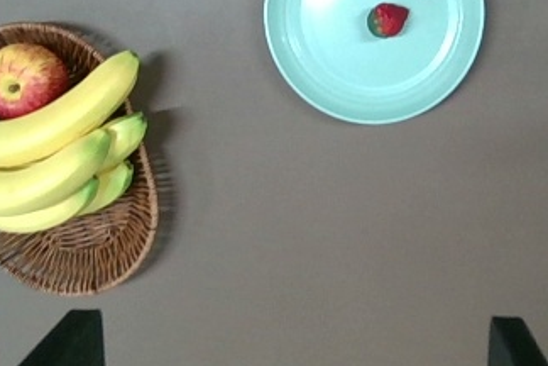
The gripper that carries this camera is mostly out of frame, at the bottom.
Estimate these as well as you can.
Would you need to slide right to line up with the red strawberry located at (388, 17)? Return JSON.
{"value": true}
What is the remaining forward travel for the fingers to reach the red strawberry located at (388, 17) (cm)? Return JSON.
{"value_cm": 43.3}
